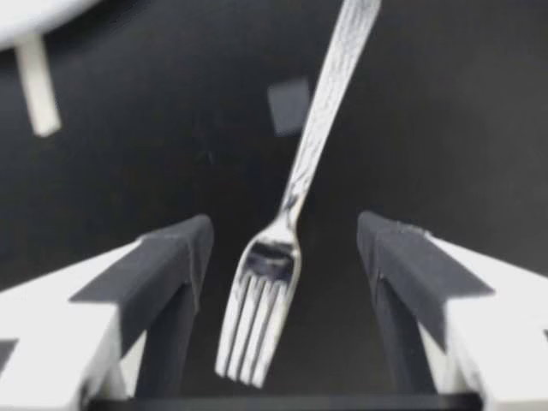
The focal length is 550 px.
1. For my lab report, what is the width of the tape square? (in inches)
0.7 inches
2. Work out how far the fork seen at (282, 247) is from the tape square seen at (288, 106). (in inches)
2.5 inches
